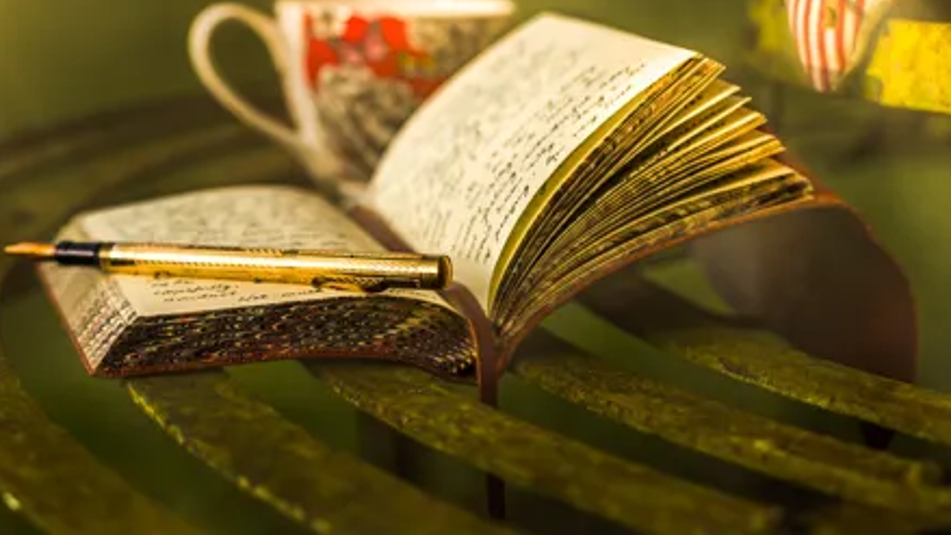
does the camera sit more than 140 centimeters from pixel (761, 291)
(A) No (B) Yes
A
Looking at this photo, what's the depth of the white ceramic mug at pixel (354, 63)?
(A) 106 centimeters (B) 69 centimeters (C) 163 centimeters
B
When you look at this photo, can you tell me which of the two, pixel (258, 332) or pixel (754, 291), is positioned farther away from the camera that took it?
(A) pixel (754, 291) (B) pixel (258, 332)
A
